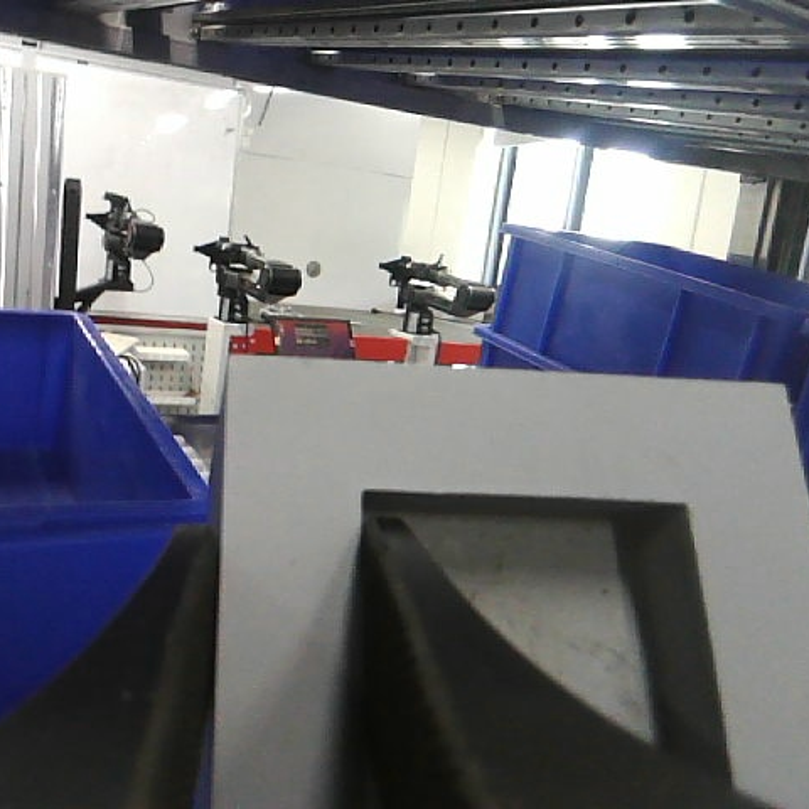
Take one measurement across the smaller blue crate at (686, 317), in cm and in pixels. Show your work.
True size ≈ 34.9 cm
Opposite edges: (500, 290), (802, 334)
Apparent size = √((802 − 500)² + (334 − 290)²) = 305 px
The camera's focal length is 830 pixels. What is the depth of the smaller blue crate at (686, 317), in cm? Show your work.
Depth = focal length × true size / apparent size = 830 × 34.9 / 305 = 95.0 cm
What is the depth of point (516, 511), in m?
0.124
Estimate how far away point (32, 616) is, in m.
0.403
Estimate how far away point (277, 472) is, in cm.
11.0
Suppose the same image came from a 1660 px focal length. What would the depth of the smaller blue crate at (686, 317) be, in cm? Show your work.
Depth = focal length × true size / apparent size = 1660 × 34.9 / 305 = 189.9 cm
